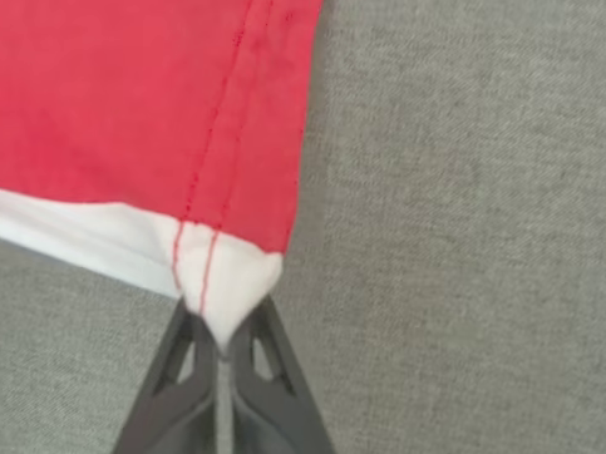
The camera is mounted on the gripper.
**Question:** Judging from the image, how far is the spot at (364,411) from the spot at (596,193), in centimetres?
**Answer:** Best guess: 9.2 cm.

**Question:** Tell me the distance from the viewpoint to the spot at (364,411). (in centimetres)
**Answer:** The depth is 18.0 cm.

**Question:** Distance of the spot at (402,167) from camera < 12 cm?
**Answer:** No

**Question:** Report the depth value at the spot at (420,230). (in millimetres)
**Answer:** Around 186 mm.

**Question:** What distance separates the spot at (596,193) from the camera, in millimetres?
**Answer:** Somewhere near 184 mm.

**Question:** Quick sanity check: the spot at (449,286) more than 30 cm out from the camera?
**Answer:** No

